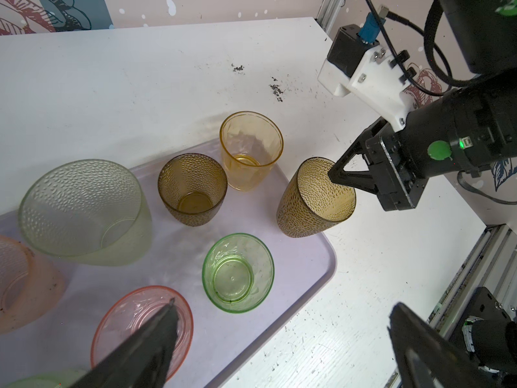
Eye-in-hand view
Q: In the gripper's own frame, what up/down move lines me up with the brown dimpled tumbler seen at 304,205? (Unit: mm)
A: 32 down
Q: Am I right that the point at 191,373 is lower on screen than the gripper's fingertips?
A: yes
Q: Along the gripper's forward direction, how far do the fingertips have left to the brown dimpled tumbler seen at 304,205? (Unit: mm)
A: 140
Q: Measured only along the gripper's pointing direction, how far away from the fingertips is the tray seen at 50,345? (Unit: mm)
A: 69
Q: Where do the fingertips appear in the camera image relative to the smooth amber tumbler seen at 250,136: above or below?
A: below
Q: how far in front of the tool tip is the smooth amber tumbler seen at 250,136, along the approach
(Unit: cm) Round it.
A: 28
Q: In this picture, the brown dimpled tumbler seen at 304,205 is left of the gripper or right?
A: right
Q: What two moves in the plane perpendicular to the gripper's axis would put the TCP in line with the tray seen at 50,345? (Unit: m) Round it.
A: 0.23 to the left, 0.14 down
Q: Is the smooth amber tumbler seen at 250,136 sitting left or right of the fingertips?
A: left
